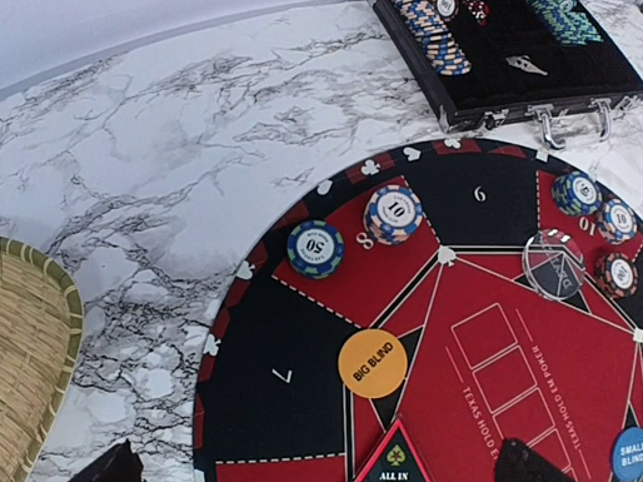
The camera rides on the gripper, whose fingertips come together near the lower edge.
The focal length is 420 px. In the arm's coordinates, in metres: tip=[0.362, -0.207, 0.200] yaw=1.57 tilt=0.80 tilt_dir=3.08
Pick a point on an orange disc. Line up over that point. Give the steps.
Orange disc: at (373, 361)
Spot straight below the gripper: (302, 429)
Error right in the image ≈ 0.050 m
Error up in the image ≈ 0.046 m
Image right, in the arm's axes = (cos(yaw), sin(yaw)) = (cos(1.57), sin(1.57)) = (0.001, 1.000)
Image up, in the arm's axes = (-sin(yaw), cos(yaw)) = (-1.000, 0.001)
Move = error right · image right + error up · image up = 0.050 · (0.001, 1.000) + 0.046 · (-1.000, 0.001) = (-0.046, 0.050) m
New position = tip + move = (0.362, -0.207) + (-0.046, 0.050) = (0.316, -0.157) m
Distance to move = √((-0.046)² + 0.050²) = 0.068 m
Lined up before the move (within 0.02 m)? 0.068 ≥ 0.02, so no
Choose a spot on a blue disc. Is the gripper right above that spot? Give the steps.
Blue disc: at (632, 456)
Spot straight below the gripper: (302, 429)
Error right in the image ≈ 0.276 m
Error up in the image ≈ -0.057 m
Image right, in the arm's axes = (cos(yaw), sin(yaw)) = (cos(1.57), sin(1.57)) = (0.001, 1.000)
Image up, in the arm's axes = (-sin(yaw), cos(yaw)) = (-1.000, 0.001)
Move = error right · image right + error up · image up = 0.276 · (0.001, 1.000) + (-0.057) · (-1.000, 0.001) = (0.057, 0.276) m
New position = tip + move = (0.362, -0.207) + (0.057, 0.276) = (0.419, 0.069) m
Distance to move = √(0.057² + 0.276²) = 0.282 m
Lined up (within 0.02 m)? 0.282 ≥ 0.02, so no
